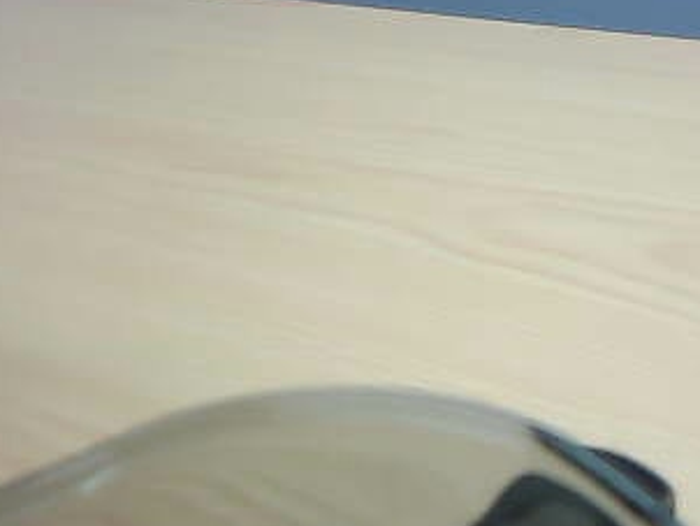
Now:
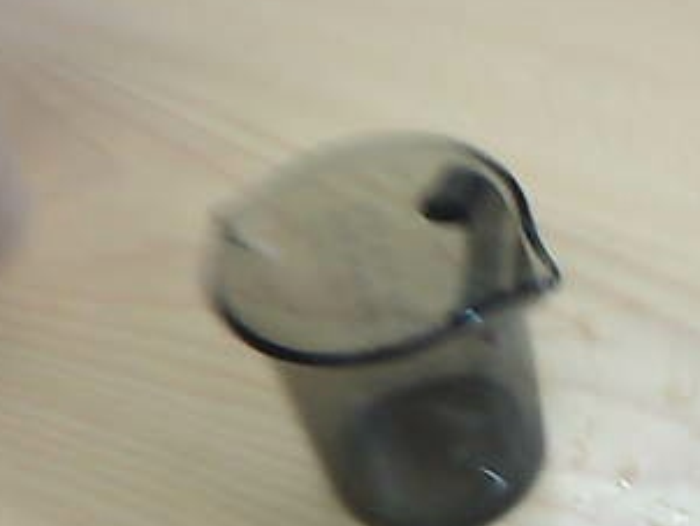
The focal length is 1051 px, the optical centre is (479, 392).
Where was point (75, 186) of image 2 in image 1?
out of view
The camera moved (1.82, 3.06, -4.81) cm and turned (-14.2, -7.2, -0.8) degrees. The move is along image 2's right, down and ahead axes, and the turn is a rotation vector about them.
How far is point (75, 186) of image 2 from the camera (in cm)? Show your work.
Same point in image 1: out of view, so can't triangulate
Depth ≈ 31.5 cm
